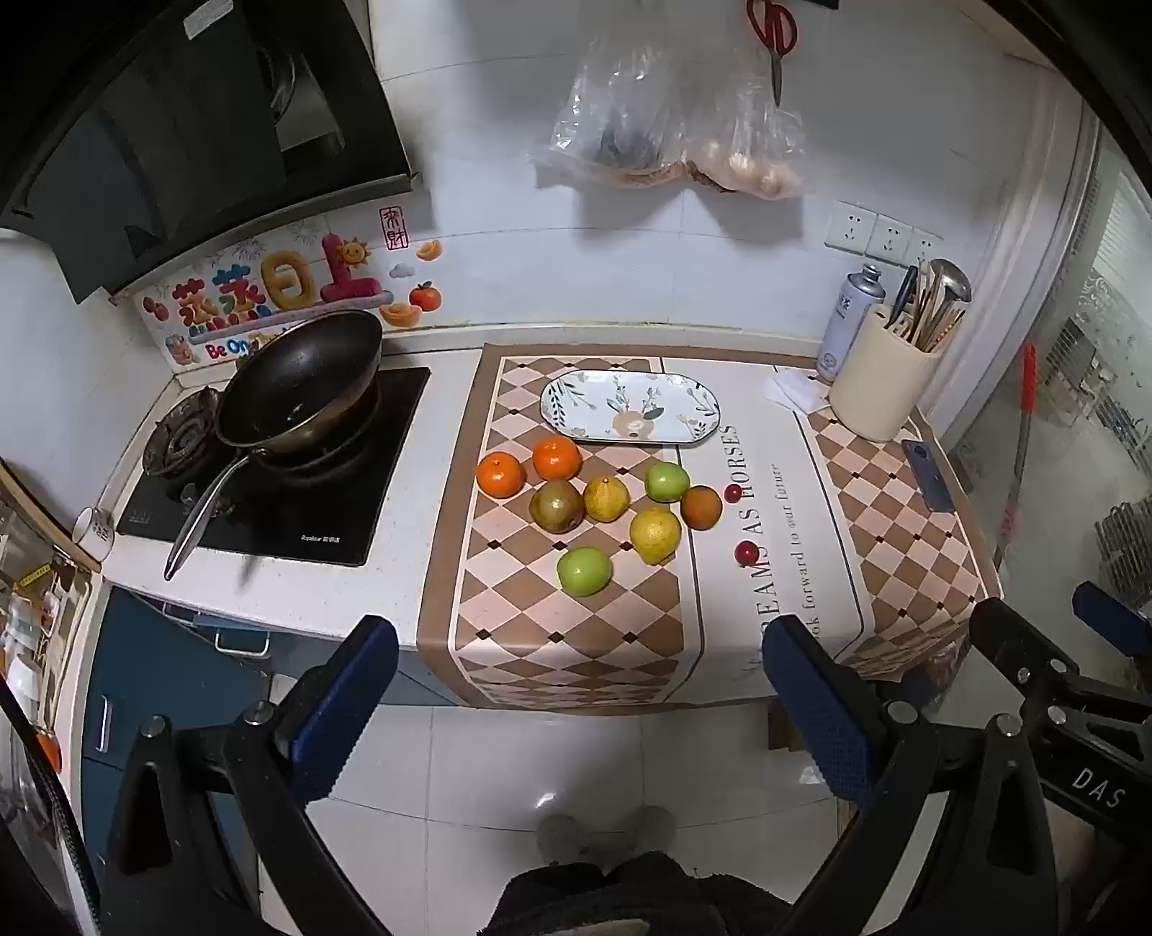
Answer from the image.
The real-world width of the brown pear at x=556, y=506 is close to 6.3 cm.
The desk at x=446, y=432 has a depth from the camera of 67.9 cm.
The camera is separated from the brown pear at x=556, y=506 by 53.3 cm.
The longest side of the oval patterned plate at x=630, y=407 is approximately 29.1 cm.
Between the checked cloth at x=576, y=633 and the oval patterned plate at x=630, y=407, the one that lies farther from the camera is the oval patterned plate.
